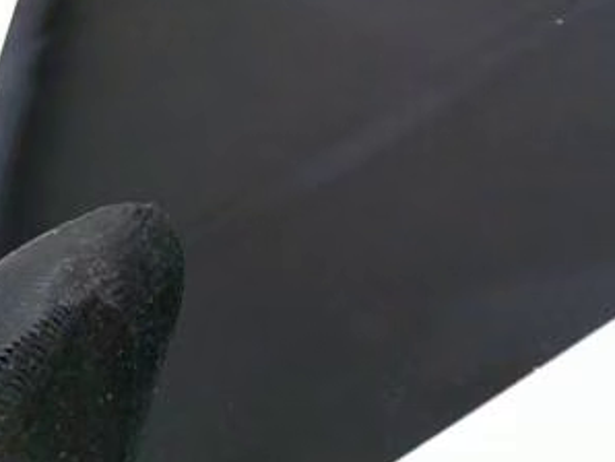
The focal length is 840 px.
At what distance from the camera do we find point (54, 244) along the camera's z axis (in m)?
0.087

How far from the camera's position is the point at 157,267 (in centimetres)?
9.4

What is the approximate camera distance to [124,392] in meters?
0.084

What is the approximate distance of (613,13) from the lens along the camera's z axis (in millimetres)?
237

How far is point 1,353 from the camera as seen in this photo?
0.232ft

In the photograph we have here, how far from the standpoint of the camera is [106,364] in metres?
0.081
